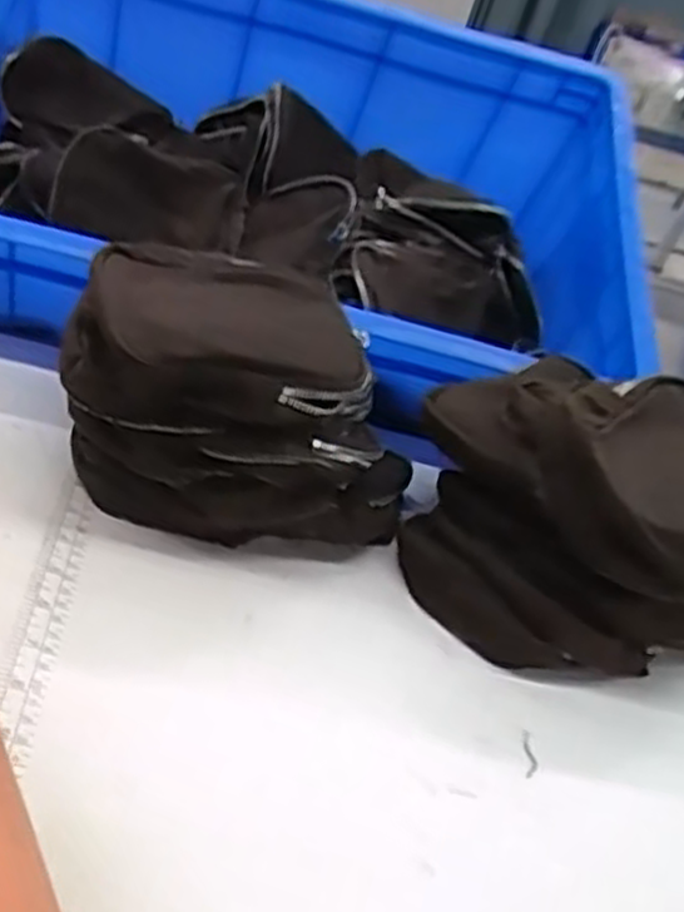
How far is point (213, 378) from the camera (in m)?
0.434
